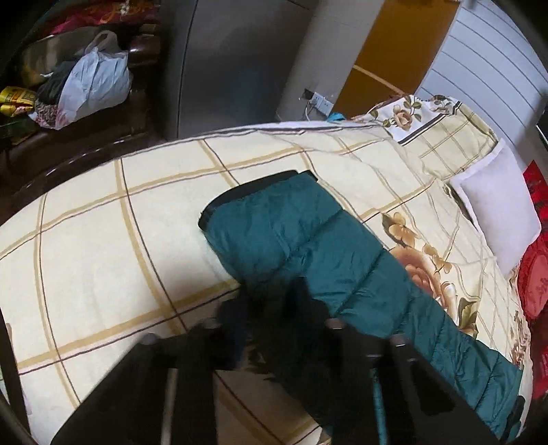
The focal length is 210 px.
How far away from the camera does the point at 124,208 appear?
0.421ft

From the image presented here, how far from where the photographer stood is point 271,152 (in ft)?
0.73

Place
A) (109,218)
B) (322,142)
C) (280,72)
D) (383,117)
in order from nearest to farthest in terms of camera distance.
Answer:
(109,218) → (322,142) → (383,117) → (280,72)

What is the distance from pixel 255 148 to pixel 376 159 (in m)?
0.18

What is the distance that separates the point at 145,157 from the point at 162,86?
709 millimetres

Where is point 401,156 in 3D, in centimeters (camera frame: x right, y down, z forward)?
(21.8, -12.5, 30.0)

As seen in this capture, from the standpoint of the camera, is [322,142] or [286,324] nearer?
[286,324]

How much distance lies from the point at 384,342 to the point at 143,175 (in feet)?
0.66

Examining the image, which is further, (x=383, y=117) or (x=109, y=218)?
(x=383, y=117)

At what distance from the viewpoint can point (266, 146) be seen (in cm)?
22.6

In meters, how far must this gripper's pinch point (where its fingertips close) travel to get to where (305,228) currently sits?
0.04

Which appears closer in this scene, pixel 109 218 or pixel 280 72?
pixel 109 218

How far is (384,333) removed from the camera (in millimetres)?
105

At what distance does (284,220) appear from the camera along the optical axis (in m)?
0.13

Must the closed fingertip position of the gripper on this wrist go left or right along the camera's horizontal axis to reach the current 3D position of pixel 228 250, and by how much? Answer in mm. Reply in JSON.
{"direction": "left", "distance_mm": 26}

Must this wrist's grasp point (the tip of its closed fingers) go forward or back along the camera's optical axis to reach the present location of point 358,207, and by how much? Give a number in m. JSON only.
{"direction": "forward", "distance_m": 0.080}

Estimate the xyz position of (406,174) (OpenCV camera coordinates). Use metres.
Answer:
(0.211, -0.089, 0.280)

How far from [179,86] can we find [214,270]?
76.2 cm

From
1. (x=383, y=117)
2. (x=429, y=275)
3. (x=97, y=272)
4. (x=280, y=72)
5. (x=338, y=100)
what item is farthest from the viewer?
(x=338, y=100)

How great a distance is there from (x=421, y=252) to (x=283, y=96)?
4.306 feet

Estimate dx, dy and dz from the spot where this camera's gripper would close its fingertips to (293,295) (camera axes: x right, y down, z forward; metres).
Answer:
(0.010, -0.002, -0.028)

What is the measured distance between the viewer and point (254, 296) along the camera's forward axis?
110 mm

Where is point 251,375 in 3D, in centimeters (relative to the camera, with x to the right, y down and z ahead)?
(-1.2, 8.1, 9.6)

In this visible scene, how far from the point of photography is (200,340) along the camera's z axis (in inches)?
2.70

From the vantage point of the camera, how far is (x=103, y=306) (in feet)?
0.28

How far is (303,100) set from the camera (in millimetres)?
1087

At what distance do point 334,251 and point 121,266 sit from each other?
0.14m
